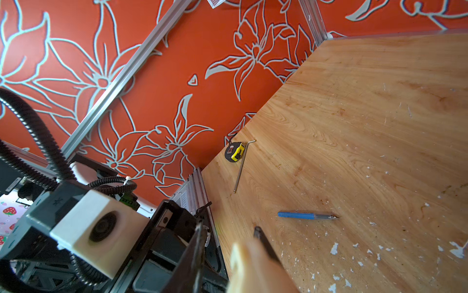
Prompt: By how much, and which way, is the blue pen off to the side of the gripper? In meters, please. Use a full sentence.
Response: The side-to-side move that centers the gripper on the blue pen is 0.169 meters to the right.

Prompt: how much further does the gripper need to advance to be level with the blue pen
In meters, please. Use a full sentence.
Response: The forward distance from the fingertips along the tool axis to the blue pen is 0.172 meters.

